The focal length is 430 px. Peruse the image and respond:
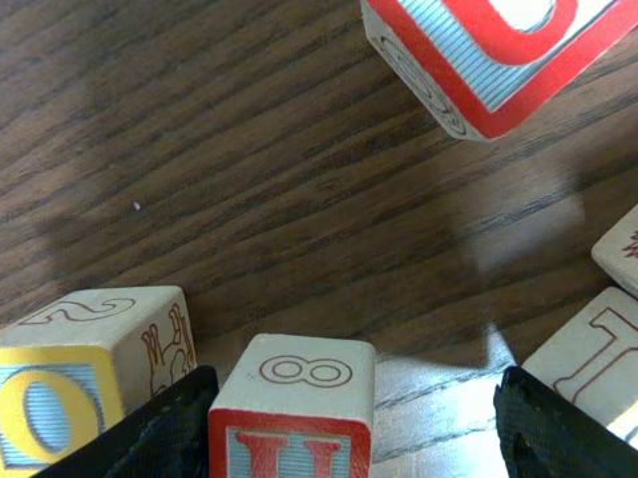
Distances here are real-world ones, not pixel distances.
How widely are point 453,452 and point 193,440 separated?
0.065 meters

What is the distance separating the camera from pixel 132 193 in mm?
104

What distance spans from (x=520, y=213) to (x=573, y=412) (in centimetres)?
4.3

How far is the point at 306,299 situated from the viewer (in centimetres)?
10.4

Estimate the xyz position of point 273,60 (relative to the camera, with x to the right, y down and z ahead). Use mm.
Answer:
(-10, -38, 93)

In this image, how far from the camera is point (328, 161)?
96 mm

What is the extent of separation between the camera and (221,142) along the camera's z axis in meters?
0.099

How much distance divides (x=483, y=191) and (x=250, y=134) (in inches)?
2.08

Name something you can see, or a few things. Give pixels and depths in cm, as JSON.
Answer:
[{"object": "red-lettered block", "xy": [287, 404], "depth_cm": 7.9}]

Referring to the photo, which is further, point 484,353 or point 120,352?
point 484,353

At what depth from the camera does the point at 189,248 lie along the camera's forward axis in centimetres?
10.5

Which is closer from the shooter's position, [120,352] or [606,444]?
[606,444]

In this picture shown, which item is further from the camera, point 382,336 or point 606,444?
point 382,336

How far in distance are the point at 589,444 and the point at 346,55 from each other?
0.271 ft

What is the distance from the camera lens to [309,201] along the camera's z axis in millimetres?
99

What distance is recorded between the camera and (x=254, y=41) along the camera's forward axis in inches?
3.65

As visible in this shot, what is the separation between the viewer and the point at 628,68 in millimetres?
83

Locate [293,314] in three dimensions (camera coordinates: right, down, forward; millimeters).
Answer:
(-6, 18, 105)
